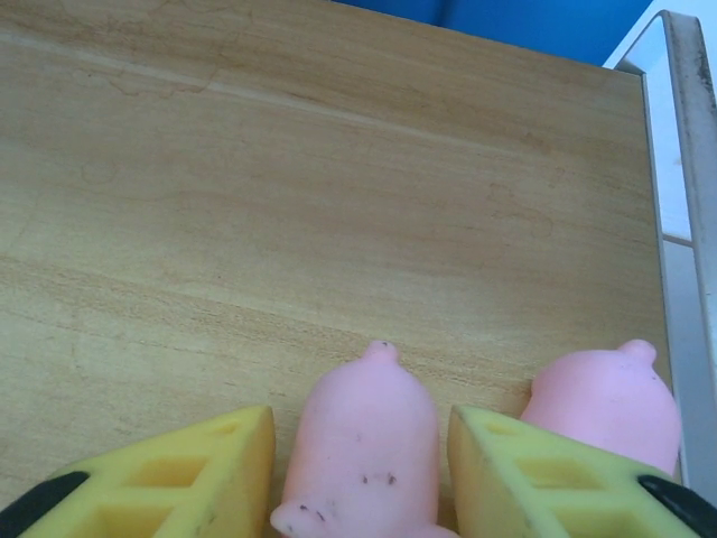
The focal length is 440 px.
viewer distance to the shelf seen at (279,169)	13 cm.
greater camera distance (the surface at (179,181), the surface at (681,446))	The surface at (179,181).
nearest pick (the surface at (548,469), the white side panel seen at (689,169))	The surface at (548,469).
further back: the surface at (631,413) or the surface at (122,207)	The surface at (122,207).
Distance (the shelf seen at (279,169), the surface at (179,181))	3 cm.
the surface at (687,140) depth (from camera)	12 cm.
distance from camera to the surface at (111,482)	6 cm.
